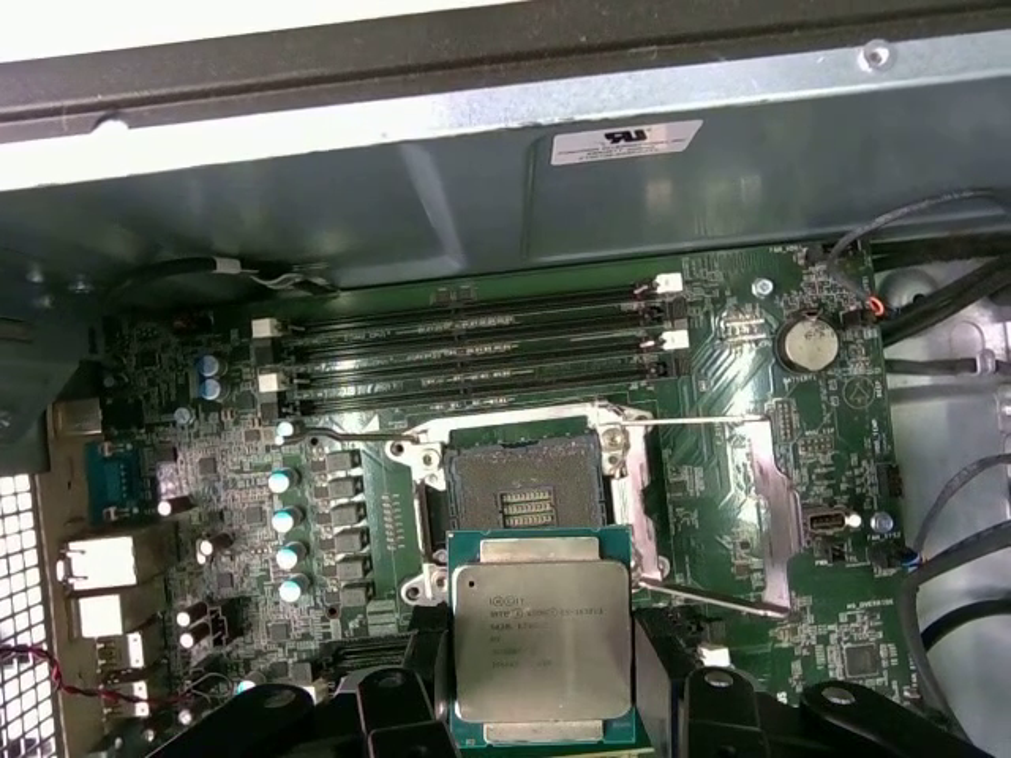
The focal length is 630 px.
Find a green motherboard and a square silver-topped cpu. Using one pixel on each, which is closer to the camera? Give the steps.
Green motherboard: pixel (763, 482), depth ≈ 23.8 cm
Square silver-topped cpu: pixel (542, 630), depth ≈ 14.7 cm
Comparison: 14.7 < 23.8
Closer to the camera: square silver-topped cpu
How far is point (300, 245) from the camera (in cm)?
18.8
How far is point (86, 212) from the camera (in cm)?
14.1
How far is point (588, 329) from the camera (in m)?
0.238
